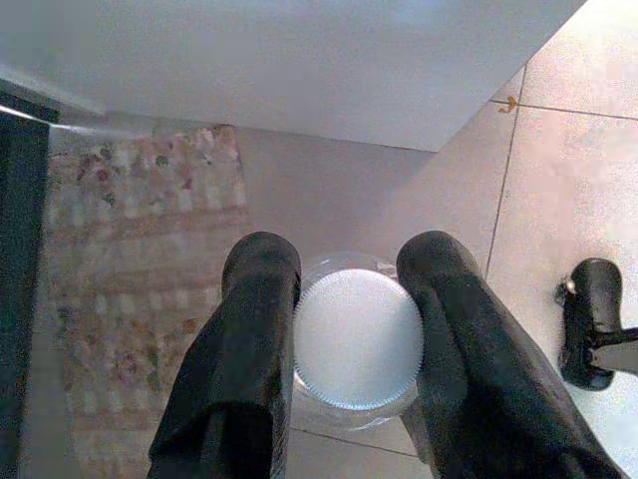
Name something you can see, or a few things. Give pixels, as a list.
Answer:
- white-capped clear bottle [357,342]

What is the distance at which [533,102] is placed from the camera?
596mm

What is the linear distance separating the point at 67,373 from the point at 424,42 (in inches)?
31.36

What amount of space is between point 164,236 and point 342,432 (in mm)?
443

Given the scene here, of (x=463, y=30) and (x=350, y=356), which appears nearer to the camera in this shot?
(x=350, y=356)

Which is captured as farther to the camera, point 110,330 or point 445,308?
point 110,330

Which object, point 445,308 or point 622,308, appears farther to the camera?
point 622,308

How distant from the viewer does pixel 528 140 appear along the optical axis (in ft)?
1.971

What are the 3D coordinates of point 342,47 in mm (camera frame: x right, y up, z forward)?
(12, 124, 262)

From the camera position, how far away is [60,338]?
2.354 feet

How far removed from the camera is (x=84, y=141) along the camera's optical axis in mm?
688

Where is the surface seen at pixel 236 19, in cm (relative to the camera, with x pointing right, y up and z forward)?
(-5.4, 13.3, 24.6)

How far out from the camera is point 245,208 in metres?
0.663

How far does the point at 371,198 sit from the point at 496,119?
0.219 meters

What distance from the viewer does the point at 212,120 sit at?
2.061 ft

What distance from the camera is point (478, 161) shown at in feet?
2.001

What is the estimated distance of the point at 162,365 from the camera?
700 millimetres

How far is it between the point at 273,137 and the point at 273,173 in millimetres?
57
